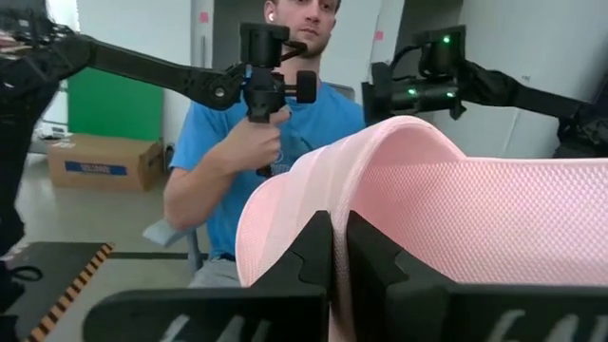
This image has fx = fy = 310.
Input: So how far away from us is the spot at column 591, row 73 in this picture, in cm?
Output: 220.8 cm
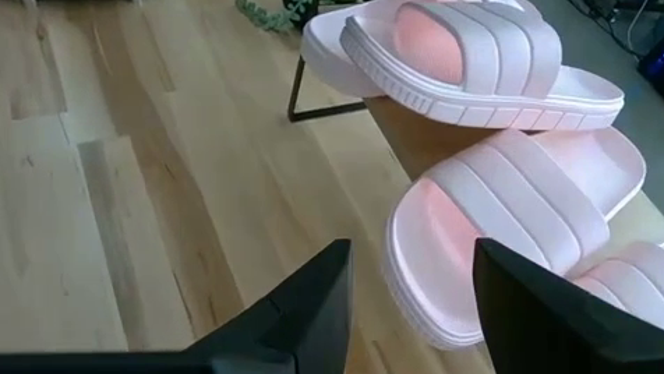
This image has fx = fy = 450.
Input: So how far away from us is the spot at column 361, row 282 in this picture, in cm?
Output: 42.3 cm
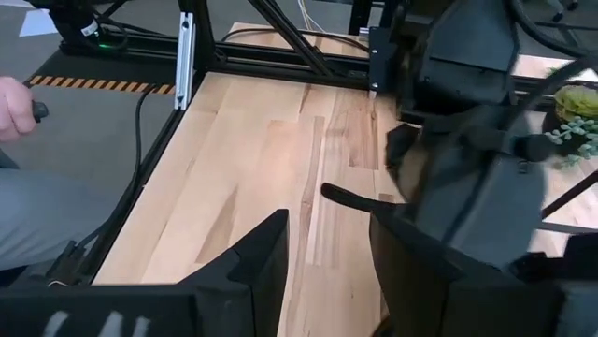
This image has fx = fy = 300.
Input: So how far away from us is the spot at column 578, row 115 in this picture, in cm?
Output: 43.8 cm
